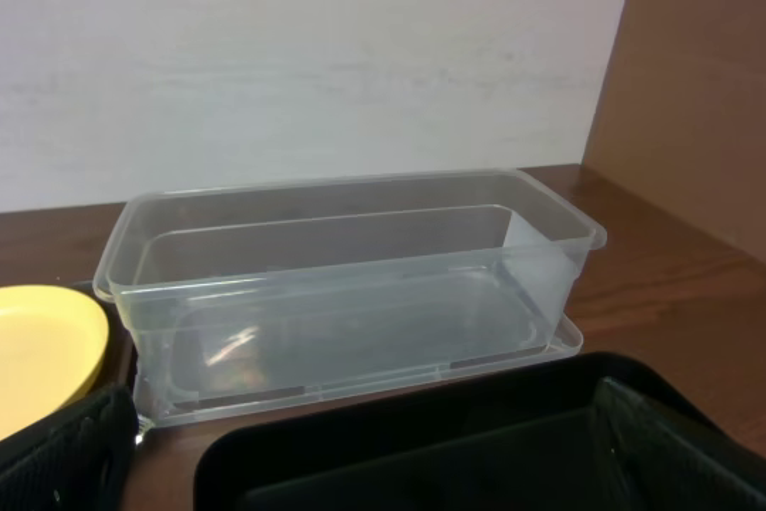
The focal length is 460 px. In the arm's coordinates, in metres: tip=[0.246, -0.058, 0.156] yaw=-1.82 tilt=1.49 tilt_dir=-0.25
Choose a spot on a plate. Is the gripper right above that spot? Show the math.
Plate: pixel (3, 345)
Going straight down, the gripper lands: below the picture
Gap right in the picture: about -0.263 m
Gap up in the picture: about 0.194 m
Picture right, in the arm's axes = (cos(yaw), sin(yaw)) = (cos(-1.82), sin(-1.82)) = (-0.247, -0.969)
Picture up, in the arm's axes = (-sin(yaw), cos(yaw)) = (0.969, -0.247)
Move = gap right * picture right + gap up * picture up = -0.263 * (-0.247, -0.969) + 0.194 * (0.969, -0.247) = (0.253, 0.207) m
New position = tip + move = (0.246, -0.058) + (0.253, 0.207) = (0.499, 0.149) m
Length of the move = sqrt(0.253^2 + 0.207^2) = 0.327 m
Lined up (within 0.02 m)? 0.327 >= 0.02, so no
